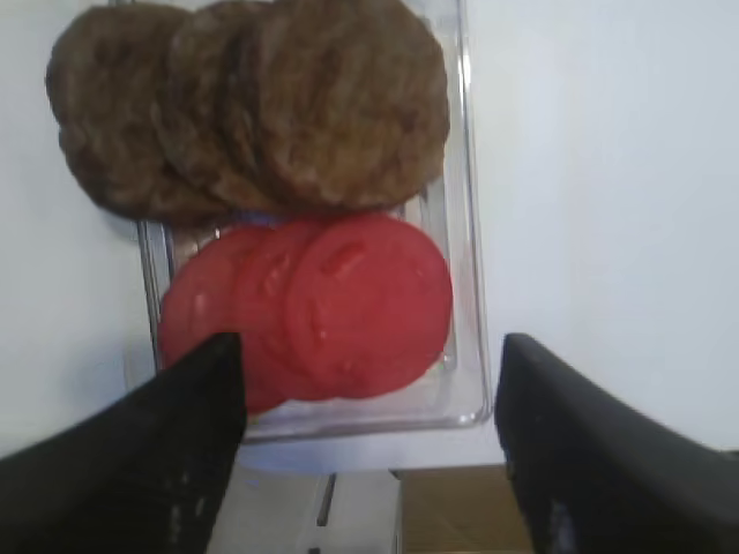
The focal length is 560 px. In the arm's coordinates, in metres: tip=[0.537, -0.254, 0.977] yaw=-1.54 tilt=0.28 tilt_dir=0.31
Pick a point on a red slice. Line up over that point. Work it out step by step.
Red slice: at (367, 300)
Where the gripper would land: (392, 286)
Error right in the picture ≈ -0.010 m
Error up in the picture ≈ -0.006 m
Picture right, in the arm's axes = (cos(yaw), sin(yaw)) = (cos(-1.54), sin(-1.54)) = (0.031, -1.000)
Picture up, in the arm's axes = (-sin(yaw), cos(yaw)) = (1.000, 0.031)
Move = error right · picture right + error up · picture up = -0.010 · (0.031, -1.000) + (-0.006) · (1.000, 0.031) = (-0.006, 0.010) m
Target = tip + move = (0.537, -0.254) + (-0.006, 0.010) = (0.531, -0.244) m
Distance to move = √((-0.006)² + 0.010²) = 0.012 m
Lined up before moving (within 0.02 m)? 0.012 < 0.02, so yes
